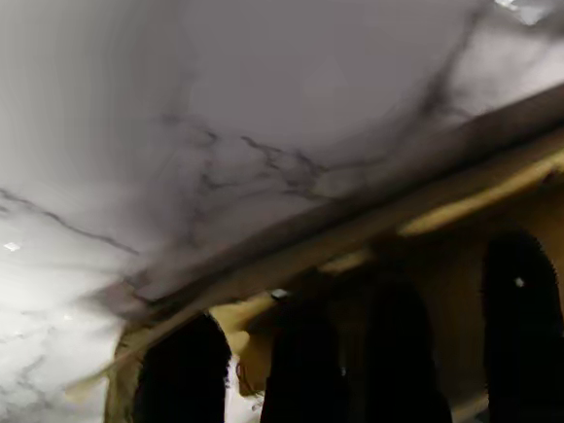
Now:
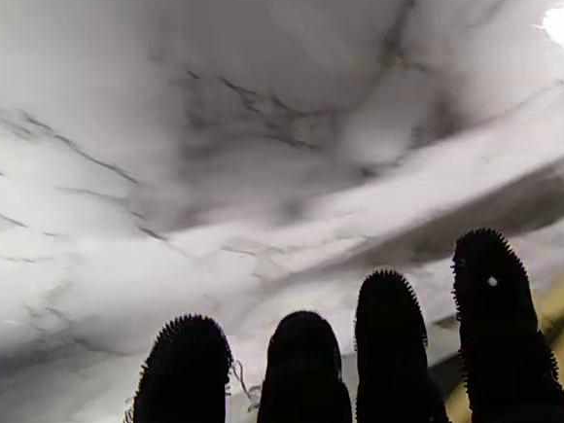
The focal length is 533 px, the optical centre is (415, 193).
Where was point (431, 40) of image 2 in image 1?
[476, 84]
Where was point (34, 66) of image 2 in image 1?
[16, 137]
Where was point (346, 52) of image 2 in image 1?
[385, 101]
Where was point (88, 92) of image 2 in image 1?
[83, 162]
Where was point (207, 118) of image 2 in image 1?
[221, 179]
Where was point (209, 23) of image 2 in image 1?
[237, 78]
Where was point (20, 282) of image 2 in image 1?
out of view
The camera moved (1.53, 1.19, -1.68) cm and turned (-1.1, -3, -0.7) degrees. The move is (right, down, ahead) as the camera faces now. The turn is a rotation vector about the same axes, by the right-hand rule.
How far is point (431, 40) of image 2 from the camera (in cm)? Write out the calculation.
Match in image 1: (476, 84)
Lens distortion: small
With the camera's turn undone = (476, 84) rotated by (1.1, 3, 0.7) degrees = (506, 73)
Disparity in x = 506 − 431 = 75 px
Pixels from centre = 506 − 415 = 91 px
Depth = (focal length × move right − pixels from centre × move ahead) / disparity = (533 × 1.53 − 91 × (-1.68)) / 75 = (815.49 − (-152.88)) / 75 = 968.37 / 75 = 12.9 cm
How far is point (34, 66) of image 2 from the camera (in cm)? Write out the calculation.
Match in image 1: (16, 137)
Lens distortion: small
With the camera's turn undone = (16, 137) rotated by (1.1, 3, 0.7) degrees = (58, 124)
Disparity in y = 124 − 66 = 58 px
Pixels from centre = 124 − 193 = -69 px
Depth = (focal length × move down − pixels from centre × move ahead) / disparity = (533 × 1.19 − (-69) × (-1.68)) / 58 = (634.27 − 115.92) / 58 = 518.35 / 58 = 8.9 cm
